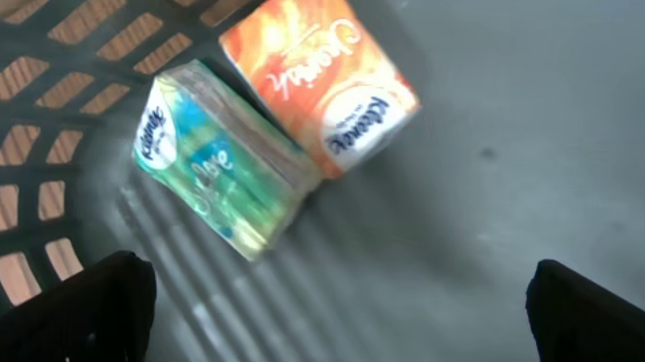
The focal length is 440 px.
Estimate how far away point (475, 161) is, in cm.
19.7
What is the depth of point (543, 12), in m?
0.197
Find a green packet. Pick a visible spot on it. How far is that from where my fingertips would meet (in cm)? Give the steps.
Where the fingertips would meet: at (333, 280), depth ~ 9.5 cm
Green packet: at (210, 149), depth ~ 17.0 cm
Forward = object depth - fingertip depth = 17.0 - 9.5 = 7.5 cm
Right of the fingertips ~ -4.8 cm
Down from the fingertips ~ -2.4 cm
Straight-line distance = sqrt(forward**2 + right**2 + down**2) = sqrt(7.5**2 + (-4.8)**2 + (-2.4)**2) = 9.2 cm
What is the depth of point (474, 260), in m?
0.195
